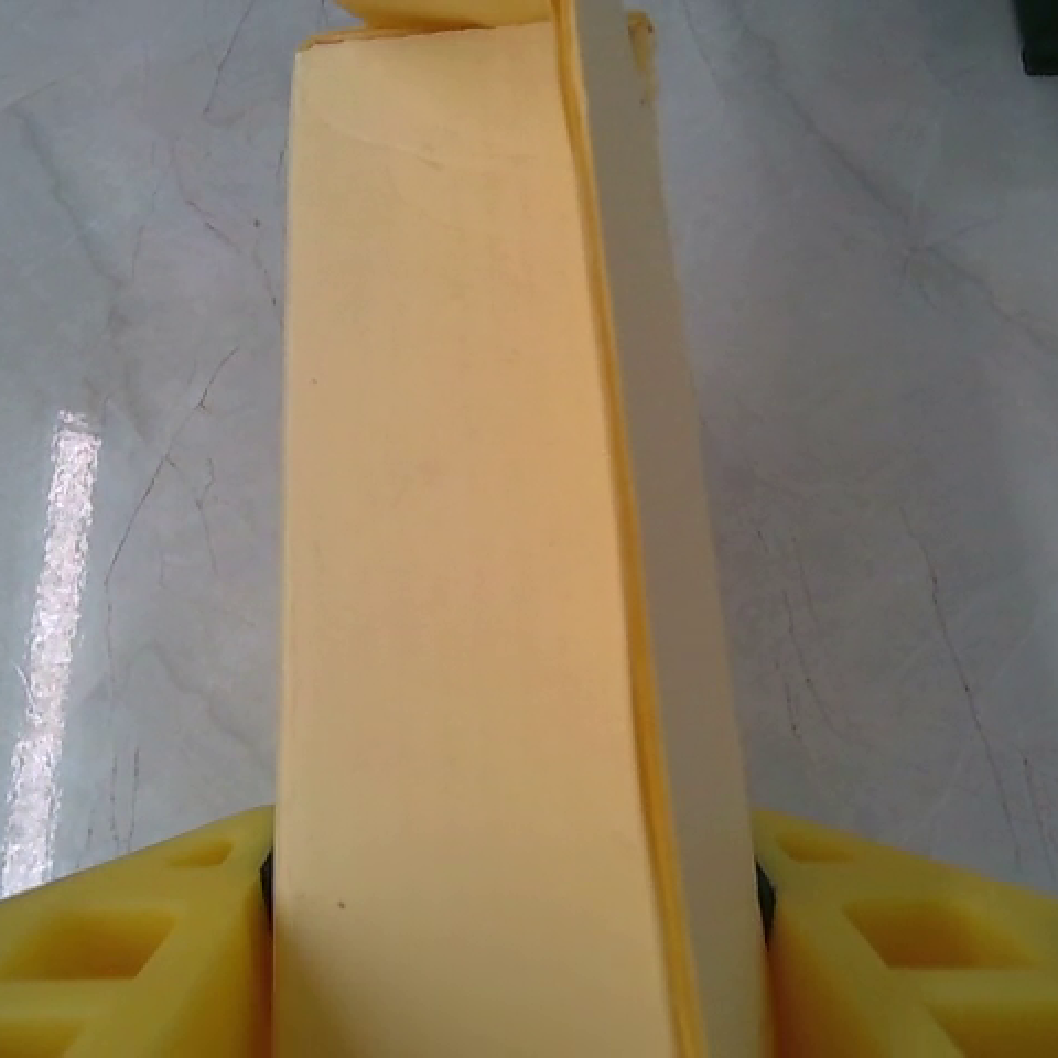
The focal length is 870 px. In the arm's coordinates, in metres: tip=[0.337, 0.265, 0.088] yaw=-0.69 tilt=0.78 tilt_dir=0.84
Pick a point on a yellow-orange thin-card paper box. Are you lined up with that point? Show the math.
Yellow-orange thin-card paper box: pixel (516, 860)
Spot straight below the gripper: (508, 858)
Gap right in the picture ≈ -0.001 m
Gap up in the picture ≈ 0.001 m
Picture right, in the arm's axes = (cos(yaw), sin(yaw)) = (cos(-0.69), sin(-0.69)) = (0.771, -0.637)
Picture up, in the arm's axes = (-sin(yaw), cos(yaw)) = (0.637, 0.771)
Move = gap right × picture right + gap up × picture up = -0.001 × (0.771, -0.637) + 0.001 × (0.637, 0.771) = (0.000, 0.001) m
New position = tip + move = (0.337, 0.265) + (0.000, 0.001) = (0.337, 0.266) m
Length of the move = √(0.000² + 0.001²) = 0.001 m
Lined up (within 0.02 m)? 0.001 < 0.02, so yes
